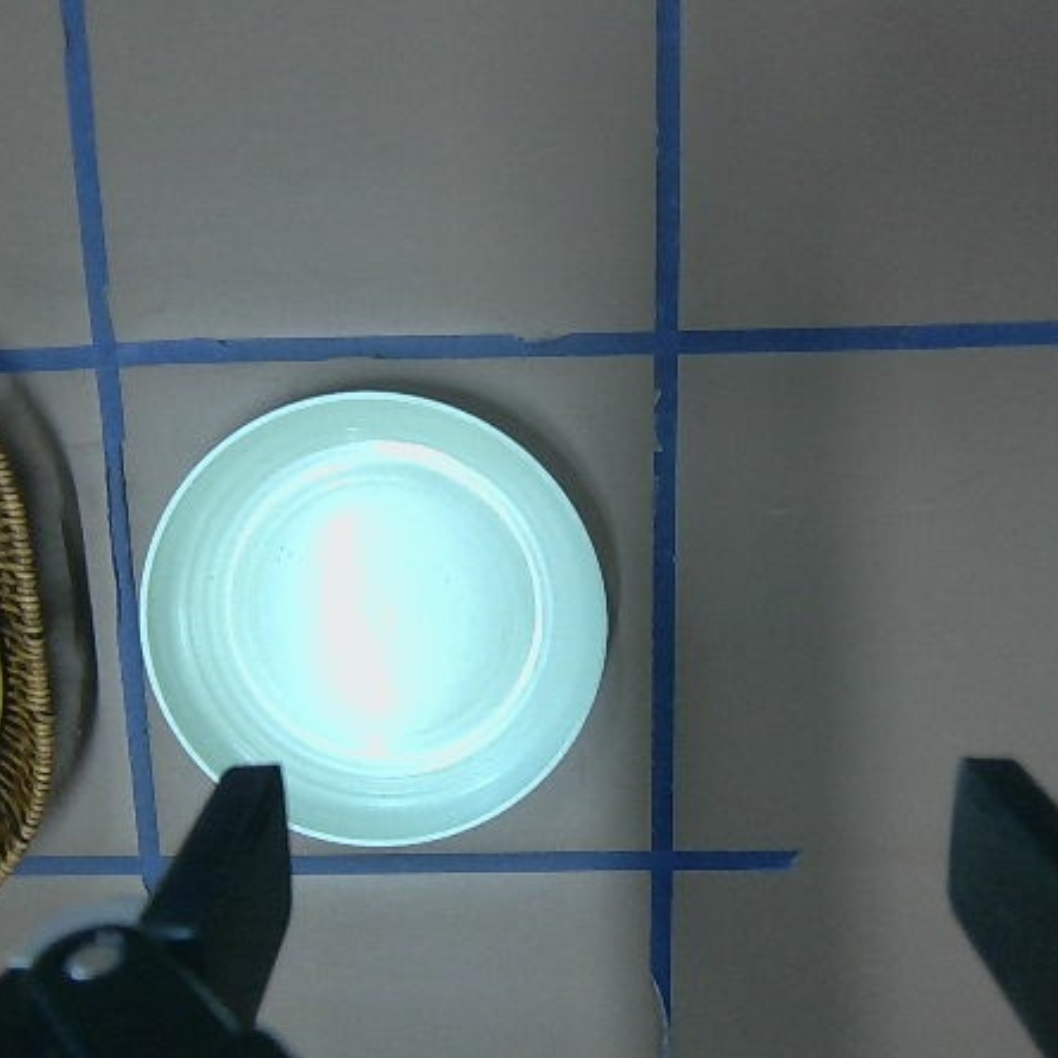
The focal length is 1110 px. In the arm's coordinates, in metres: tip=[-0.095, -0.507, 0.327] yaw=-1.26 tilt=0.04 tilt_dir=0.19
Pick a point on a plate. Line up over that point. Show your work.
Plate: at (372, 609)
Going straight down, the gripper lands at: (578, 486)
Offset right in the picture ≈ -0.090 m
Offset up in the picture ≈ -0.052 m
Picture right, in the arm's axes = (cos(yaw), sin(yaw)) = (cos(-1.26), sin(-1.26)) = (0.306, -0.952)
Picture up, in the arm's axes = (-sin(yaw), cos(yaw)) = (0.952, 0.306)
Move = offset right × picture right + offset up × picture up = -0.090 × (0.306, -0.952) + (-0.052) × (0.952, 0.306) = (-0.077, 0.070) m
Target = tip + move = (-0.095, -0.507) + (-0.077, 0.070) = (-0.172, -0.437) m
Length of the move = √((-0.077)² + 0.070²) = 0.104 m
Already lined up (within 0.02 m)? 0.104 ≥ 0.02, so no
